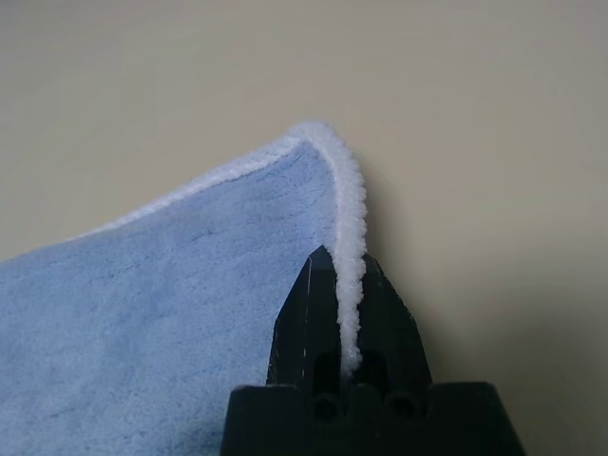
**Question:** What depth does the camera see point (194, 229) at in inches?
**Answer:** approximately 5.7 inches

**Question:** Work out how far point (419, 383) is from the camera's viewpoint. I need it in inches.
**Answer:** approximately 2.9 inches

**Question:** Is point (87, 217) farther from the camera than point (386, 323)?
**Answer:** yes

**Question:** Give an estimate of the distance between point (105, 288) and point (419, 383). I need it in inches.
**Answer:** approximately 4.8 inches

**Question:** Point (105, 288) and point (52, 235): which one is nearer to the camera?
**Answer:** point (105, 288)

